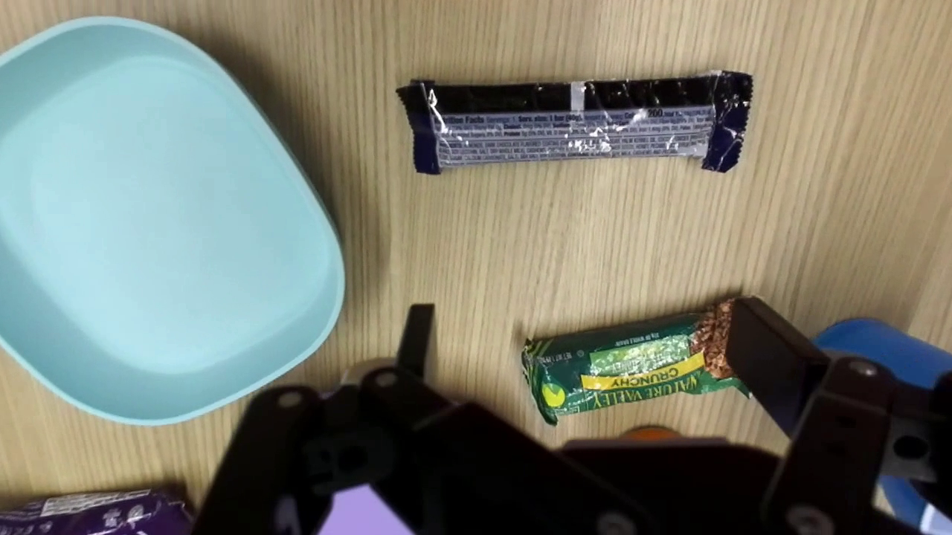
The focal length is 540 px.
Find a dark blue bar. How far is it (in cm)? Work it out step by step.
Location: (580, 123)
Edge pixels: (412, 131), (747, 121)
Apparent size = sqrt((747 - 412)^2 + (131 - 121)^2) = 335 px
Physical size ≈ 15.9 cm
Distance = focal length * physical size / apparent size = 540 * 15.9 / 335 = 25.6 cm
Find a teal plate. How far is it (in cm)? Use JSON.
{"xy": [166, 215], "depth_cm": 28.8}
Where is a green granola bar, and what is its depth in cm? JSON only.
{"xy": [632, 363], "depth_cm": 29.1}
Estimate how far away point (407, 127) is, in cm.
27.2
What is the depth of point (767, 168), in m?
0.279
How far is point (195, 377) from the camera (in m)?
0.314
